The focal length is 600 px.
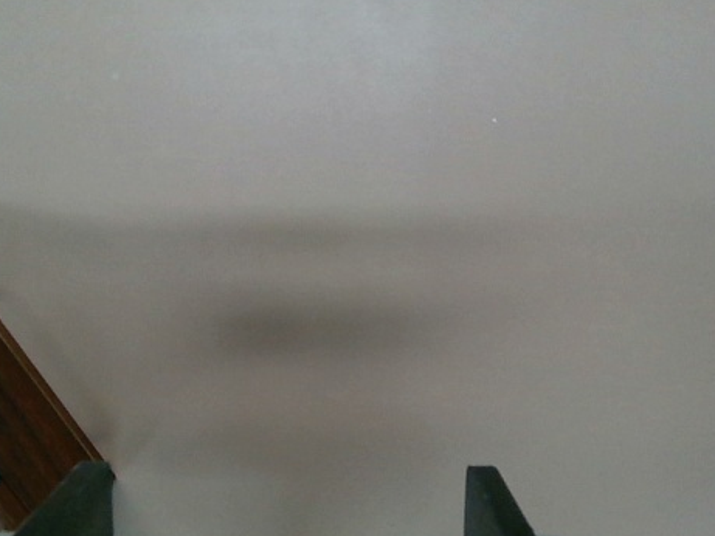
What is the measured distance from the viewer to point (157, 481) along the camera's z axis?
0.614m

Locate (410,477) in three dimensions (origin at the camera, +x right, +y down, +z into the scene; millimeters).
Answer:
(53, 214, 621)

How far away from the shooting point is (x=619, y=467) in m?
0.624

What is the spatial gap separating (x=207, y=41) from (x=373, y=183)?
182 millimetres

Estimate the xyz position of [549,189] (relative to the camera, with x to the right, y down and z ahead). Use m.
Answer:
(0.168, -0.069, 0.531)

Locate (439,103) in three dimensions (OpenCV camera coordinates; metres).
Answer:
(0.069, -0.139, 0.504)

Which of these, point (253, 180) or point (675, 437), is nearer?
point (253, 180)

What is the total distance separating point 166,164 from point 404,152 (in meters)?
0.205

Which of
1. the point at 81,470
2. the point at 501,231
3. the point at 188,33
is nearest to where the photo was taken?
the point at 81,470

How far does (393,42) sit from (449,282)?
0.216 metres

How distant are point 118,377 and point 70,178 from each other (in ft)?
0.646

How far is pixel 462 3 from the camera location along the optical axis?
47.9 cm

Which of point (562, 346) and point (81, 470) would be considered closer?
point (81, 470)

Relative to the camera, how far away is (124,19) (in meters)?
0.473

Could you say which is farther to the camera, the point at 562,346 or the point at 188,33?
the point at 562,346

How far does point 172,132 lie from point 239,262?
128mm

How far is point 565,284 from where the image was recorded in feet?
1.840

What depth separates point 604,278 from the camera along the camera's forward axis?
1.838ft

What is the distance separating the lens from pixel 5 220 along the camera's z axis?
0.524 m

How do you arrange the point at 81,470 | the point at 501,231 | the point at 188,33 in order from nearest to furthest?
1. the point at 81,470
2. the point at 188,33
3. the point at 501,231

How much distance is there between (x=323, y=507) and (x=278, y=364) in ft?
0.554

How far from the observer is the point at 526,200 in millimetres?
534

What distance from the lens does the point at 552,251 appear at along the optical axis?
21.67 inches
